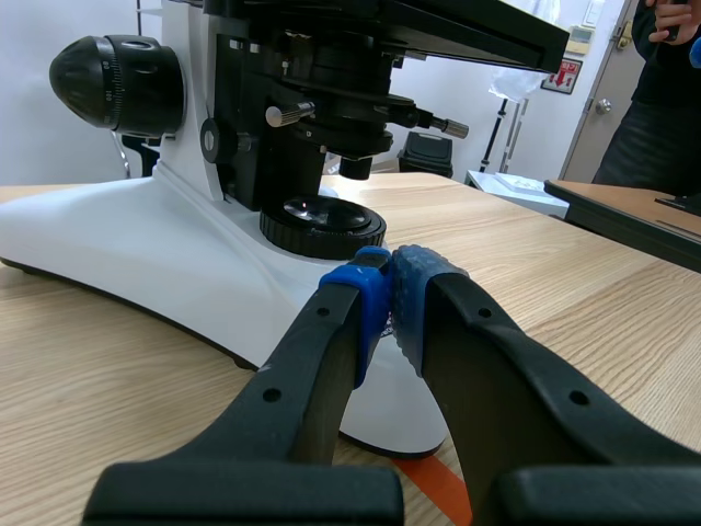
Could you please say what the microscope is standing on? A light wood-grain table.
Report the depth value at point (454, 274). about 123 mm
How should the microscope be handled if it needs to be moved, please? Lift it with both hands, supporting the base and holding the sturdy arm, and avoid touching the lenses.
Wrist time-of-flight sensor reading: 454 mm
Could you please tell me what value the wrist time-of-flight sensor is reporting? 454 mm.
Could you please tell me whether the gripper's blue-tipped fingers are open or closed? The fingers are closed, with their blue tips touching or nearly touching.
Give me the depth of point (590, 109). about 2542 mm
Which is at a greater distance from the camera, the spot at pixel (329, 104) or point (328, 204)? point (328, 204)
